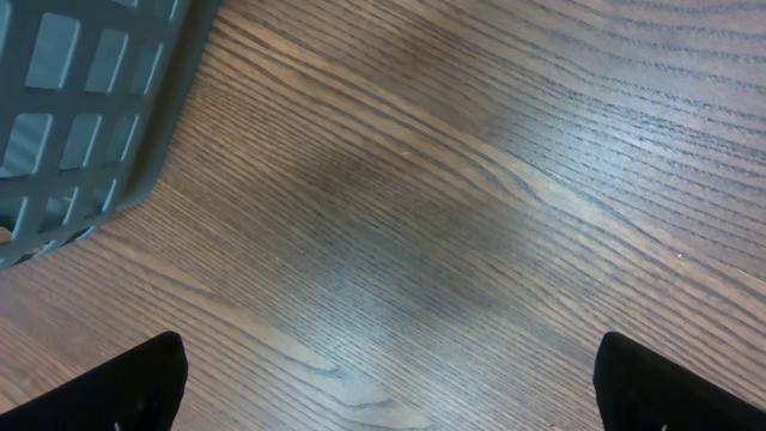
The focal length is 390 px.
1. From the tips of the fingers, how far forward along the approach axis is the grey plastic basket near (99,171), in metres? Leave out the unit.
0.107
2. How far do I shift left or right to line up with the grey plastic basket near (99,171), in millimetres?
139 to the left
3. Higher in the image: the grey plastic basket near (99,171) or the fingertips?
the grey plastic basket near (99,171)
